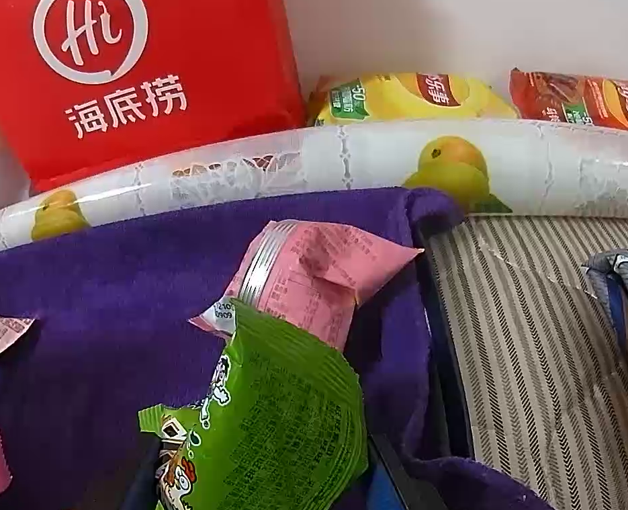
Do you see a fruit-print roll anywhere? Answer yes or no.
Yes.

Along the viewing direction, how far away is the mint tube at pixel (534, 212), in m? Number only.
Can't see any mint tube.

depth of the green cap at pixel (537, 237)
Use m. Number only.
Not in view.

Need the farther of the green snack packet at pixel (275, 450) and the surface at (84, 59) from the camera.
surface at (84, 59)

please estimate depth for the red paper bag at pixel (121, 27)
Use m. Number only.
0.210

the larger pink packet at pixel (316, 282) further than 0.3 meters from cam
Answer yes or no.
No.

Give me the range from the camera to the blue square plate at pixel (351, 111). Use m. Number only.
No blue square plate in view.

